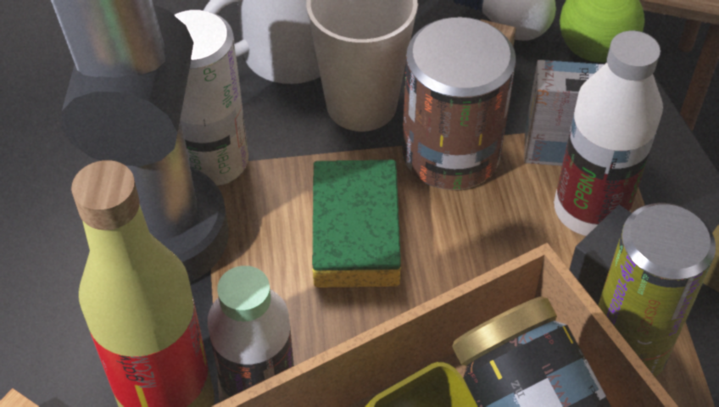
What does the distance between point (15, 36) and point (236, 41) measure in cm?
18.2

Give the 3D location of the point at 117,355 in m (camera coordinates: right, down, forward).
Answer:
(-0.134, 0.084, 0.626)

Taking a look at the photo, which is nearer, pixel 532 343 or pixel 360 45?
pixel 532 343

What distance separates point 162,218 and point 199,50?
0.11m

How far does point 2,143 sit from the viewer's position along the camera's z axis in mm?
863

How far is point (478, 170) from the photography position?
81.9 centimetres

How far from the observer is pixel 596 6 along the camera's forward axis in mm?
869

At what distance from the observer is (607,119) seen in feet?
2.35

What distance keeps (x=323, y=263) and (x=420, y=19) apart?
0.899 ft

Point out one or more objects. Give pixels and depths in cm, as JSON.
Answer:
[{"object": "jar", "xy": [527, 361], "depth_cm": 59.8}, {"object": "can", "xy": [456, 102], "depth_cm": 75.4}]

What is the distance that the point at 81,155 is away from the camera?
0.86 m

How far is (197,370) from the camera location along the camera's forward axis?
0.68 m

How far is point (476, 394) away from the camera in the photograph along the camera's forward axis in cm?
61.8

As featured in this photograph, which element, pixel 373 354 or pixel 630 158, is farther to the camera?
pixel 630 158

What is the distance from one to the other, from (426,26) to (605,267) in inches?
8.03

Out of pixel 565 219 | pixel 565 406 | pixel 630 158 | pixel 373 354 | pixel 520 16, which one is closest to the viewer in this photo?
pixel 565 406

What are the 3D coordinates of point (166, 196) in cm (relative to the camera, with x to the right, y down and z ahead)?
(-12.5, -0.5, 73.2)

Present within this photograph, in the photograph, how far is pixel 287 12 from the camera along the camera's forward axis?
837 millimetres
